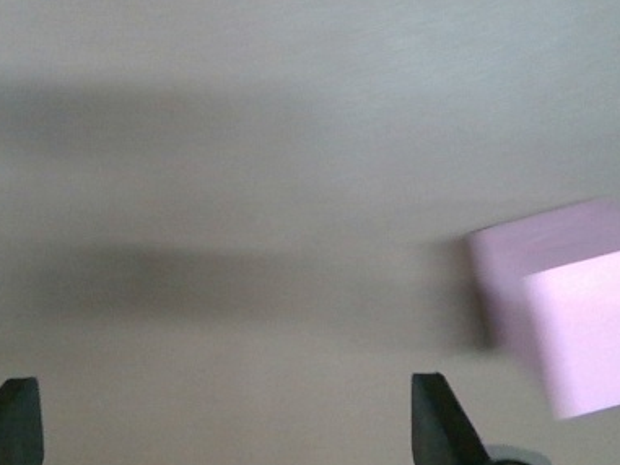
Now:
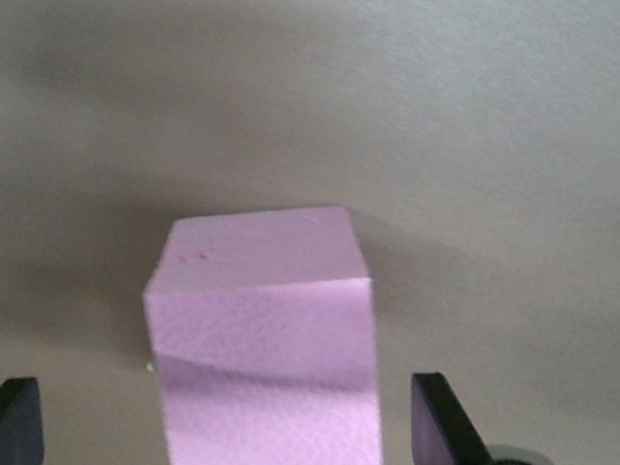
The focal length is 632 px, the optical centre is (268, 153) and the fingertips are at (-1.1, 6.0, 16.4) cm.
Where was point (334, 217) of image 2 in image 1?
[605, 206]
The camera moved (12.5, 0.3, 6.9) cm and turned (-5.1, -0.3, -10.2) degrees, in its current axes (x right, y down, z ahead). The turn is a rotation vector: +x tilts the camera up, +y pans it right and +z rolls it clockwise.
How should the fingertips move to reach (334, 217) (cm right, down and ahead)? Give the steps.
Same point in image 1: (605, 206)
Lens distortion: small
Corrected for the turn = (605, 206) rotated by (5.1, 0.3, 10.2) degrees = (597, 209)
Disparity in x = 597 − 334 = 263 px
Pixels from centre = 597 − 268 = 329 px
Depth = (focal length × move right − pixels from centre × move ahead) / disparity = (632 × 12.5 − 329 × 6.9) / 263 = (7900 − 2270.1) / 263 = 5629.9 / 263 = 21.4 cm
Right of the camera = (x − centre x) × depth / focal length = (334 − 268) × 21.4 / 632 = 2.2 cm
Down from the camera = (y − centre y) × depth / focal length = (217 − 153) × 21.4 / 632 = 2.2 cm
Offset = (right, down, depth) − fingertips = (2.2, 2.2, 21.4) − (-1.1, 6.0, 16.4) = (3.3, -3.8, 5.0) cm
Would closing now pinch that exact spot? no
